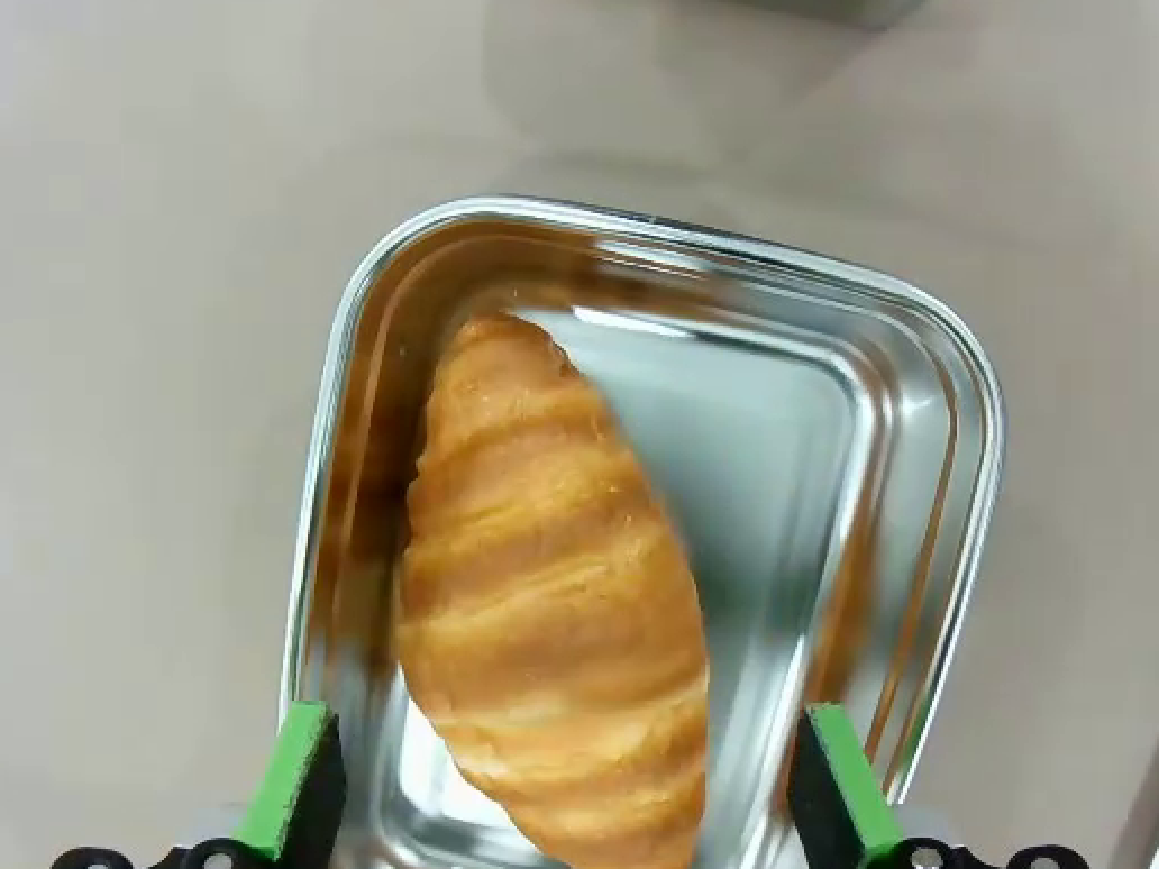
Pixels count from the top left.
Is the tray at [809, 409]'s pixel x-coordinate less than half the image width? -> no
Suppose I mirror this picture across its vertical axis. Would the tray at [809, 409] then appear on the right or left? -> left
